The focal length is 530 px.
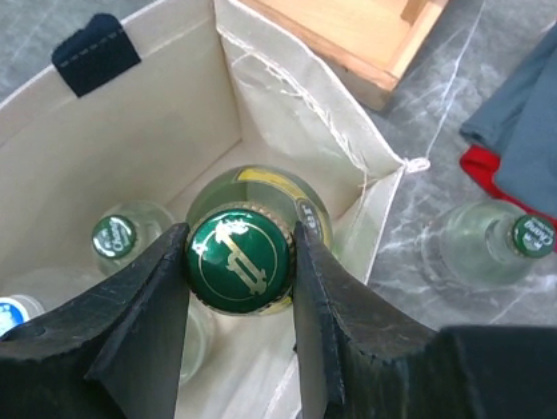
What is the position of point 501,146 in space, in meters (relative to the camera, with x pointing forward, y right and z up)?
(0.466, 0.197, 0.056)

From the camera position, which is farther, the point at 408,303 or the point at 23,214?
the point at 408,303

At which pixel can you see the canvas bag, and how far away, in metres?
(157,108), 0.328 metres

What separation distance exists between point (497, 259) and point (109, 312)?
31.7 cm

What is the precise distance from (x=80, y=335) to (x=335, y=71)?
432mm

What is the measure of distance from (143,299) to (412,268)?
16.69 inches

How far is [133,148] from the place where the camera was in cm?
36.1

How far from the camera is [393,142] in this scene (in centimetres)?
50.3

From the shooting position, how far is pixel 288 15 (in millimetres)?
510

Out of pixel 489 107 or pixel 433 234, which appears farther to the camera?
pixel 489 107

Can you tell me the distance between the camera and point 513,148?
456 mm

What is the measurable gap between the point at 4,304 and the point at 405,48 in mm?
372

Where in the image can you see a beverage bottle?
[237,266]

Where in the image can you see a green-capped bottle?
[112,236]

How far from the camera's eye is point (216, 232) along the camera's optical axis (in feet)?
0.428

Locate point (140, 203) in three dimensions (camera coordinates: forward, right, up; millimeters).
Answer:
(377, -100, 5)

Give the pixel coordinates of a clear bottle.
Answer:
(489, 248)

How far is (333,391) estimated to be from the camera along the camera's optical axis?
0.032 metres

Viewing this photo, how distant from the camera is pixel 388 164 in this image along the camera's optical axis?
23.6 cm

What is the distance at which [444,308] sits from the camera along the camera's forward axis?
48.3 cm

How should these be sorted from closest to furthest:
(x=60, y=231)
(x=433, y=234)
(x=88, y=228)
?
1. (x=60, y=231)
2. (x=88, y=228)
3. (x=433, y=234)
